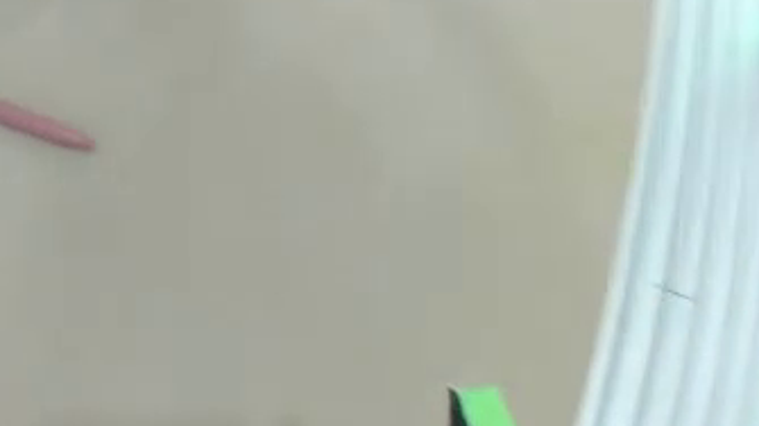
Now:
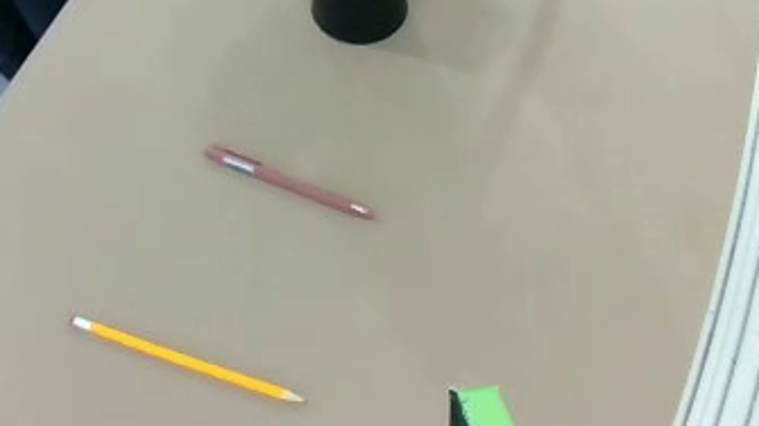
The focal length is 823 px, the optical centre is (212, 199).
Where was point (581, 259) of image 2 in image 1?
[425, 205]
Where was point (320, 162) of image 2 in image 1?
[12, 62]
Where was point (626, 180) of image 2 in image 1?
[489, 82]
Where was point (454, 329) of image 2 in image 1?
[226, 325]
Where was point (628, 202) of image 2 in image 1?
[494, 116]
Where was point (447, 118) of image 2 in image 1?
out of view
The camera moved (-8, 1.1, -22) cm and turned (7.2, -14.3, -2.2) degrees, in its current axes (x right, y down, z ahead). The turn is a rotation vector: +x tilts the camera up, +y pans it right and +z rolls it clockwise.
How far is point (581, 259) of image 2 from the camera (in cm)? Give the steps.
In image 1: (425, 205)
Lens distortion: too large to triangulate
Depth by eye ≈ 56.3 cm
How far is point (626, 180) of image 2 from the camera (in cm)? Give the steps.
In image 1: (489, 82)
Lens distortion: too large to triangulate
Depth by eye ≈ 58.2 cm
